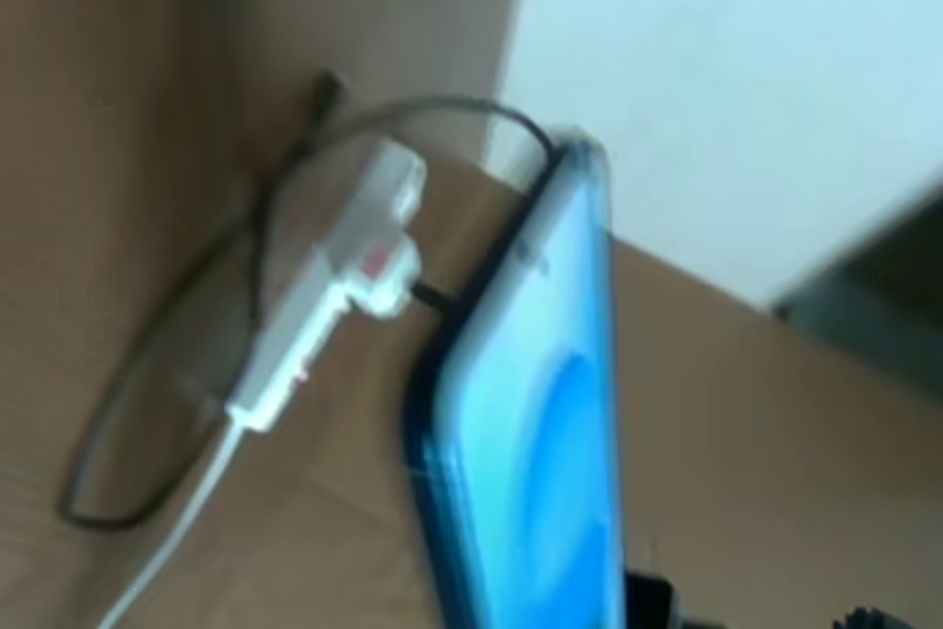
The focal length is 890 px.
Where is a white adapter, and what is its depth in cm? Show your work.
Position in the image: (359, 269)
Opposite edges: (260, 430), (425, 171)
Apparent size = sqrt((425 - 260)^2 + (430 - 171)^2) = 307 px
Actual size ≈ 20.1 cm
Depth = focal length * actual size / apparent size = 890 * 20.1 / 307 = 58.3 cm
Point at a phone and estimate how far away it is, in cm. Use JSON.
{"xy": [512, 419], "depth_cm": 13.2}
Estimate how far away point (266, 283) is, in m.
0.512
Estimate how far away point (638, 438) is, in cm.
97.4
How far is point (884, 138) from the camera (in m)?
0.656
